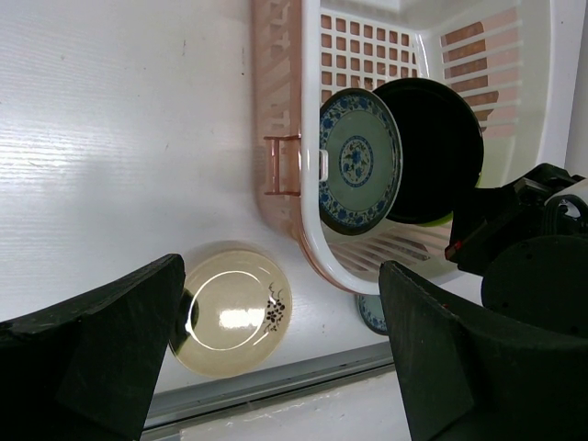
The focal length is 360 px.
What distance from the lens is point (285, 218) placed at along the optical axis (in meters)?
0.351

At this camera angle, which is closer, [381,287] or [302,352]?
[381,287]

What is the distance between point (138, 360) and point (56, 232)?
0.291 meters

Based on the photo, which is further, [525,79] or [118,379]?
[525,79]

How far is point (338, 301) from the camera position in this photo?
0.511 metres

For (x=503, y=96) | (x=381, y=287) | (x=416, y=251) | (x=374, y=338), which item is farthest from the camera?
(x=374, y=338)

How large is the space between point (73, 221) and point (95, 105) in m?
0.113

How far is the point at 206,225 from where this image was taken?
40.6 centimetres

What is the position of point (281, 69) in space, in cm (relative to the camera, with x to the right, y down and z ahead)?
(-1.0, -12.9, 29.9)

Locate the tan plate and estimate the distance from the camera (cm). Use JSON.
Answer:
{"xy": [234, 312], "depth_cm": 43.1}

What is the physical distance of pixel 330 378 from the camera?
1.729 feet

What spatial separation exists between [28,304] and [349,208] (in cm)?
32.6

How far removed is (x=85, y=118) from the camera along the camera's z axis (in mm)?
337

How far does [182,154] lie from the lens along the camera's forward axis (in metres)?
0.384

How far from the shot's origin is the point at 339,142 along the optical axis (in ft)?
1.291

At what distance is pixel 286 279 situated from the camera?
1.494ft

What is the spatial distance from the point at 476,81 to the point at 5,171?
54.0cm

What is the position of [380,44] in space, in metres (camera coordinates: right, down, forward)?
(0.116, -0.239, 0.478)
